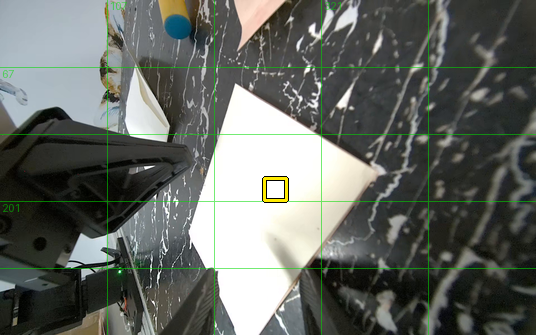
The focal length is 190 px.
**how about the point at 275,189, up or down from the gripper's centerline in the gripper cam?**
up

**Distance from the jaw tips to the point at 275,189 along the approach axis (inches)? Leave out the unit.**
1.3

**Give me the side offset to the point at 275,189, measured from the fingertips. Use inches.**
0.3 to the right

